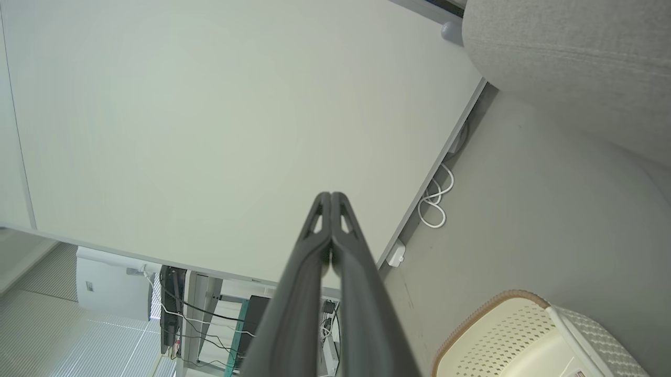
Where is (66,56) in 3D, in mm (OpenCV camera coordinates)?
(-636, -310, 571)

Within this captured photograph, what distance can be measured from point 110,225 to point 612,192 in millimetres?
1271

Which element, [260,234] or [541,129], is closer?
[541,129]

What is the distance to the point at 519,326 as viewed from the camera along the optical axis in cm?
42.1

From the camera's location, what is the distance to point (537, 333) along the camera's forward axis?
42.6cm

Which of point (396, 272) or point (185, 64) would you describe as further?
point (396, 272)

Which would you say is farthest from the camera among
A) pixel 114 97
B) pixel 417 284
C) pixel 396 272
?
pixel 396 272

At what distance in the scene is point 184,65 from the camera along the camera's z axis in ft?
1.999

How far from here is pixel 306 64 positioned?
0.630m

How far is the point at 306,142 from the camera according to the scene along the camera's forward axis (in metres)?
0.728

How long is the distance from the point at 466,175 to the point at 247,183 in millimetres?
655

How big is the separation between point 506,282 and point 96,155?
1100mm

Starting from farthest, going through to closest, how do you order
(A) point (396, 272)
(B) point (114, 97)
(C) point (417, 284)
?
(A) point (396, 272) > (C) point (417, 284) > (B) point (114, 97)

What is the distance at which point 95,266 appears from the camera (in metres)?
0.986

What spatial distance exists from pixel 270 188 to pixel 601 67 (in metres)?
0.733

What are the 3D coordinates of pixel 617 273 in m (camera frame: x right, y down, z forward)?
(0.441, 0.135, 0.370)

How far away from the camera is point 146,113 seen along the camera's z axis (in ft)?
2.153

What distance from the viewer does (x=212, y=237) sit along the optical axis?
865 millimetres

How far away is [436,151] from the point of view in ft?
2.524

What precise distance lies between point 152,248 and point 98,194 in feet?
0.786

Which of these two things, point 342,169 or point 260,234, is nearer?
point 342,169

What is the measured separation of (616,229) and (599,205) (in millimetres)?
48

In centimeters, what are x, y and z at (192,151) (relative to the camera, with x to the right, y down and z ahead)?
(-39.6, -9.9, 71.5)
